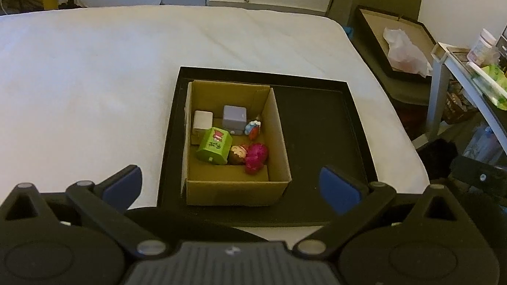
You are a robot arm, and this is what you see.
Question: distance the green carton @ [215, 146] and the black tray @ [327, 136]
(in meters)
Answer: 0.261 m

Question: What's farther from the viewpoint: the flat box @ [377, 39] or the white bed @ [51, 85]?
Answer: the flat box

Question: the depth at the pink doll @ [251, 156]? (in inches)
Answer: 18.5 in

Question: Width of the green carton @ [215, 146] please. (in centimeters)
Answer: 5.1 cm

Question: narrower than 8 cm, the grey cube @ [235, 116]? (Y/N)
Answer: Y

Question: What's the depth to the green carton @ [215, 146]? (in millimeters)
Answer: 454 mm

